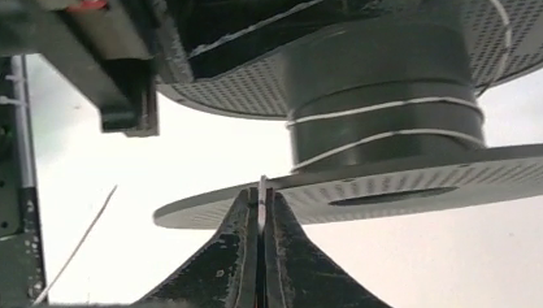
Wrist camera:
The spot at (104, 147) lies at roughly 21.2in from the camera.
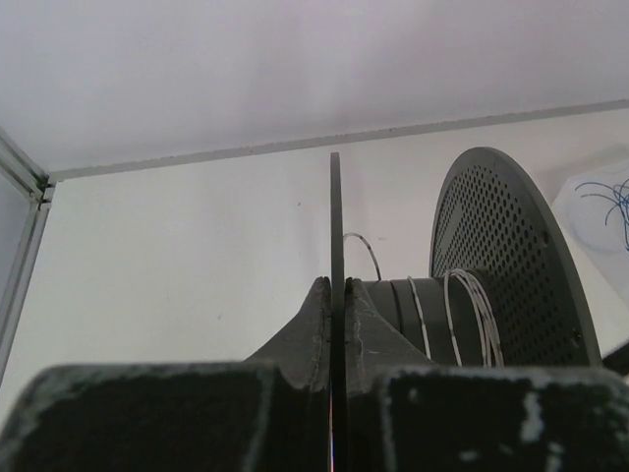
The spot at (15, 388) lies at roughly 19.0in from the camera.
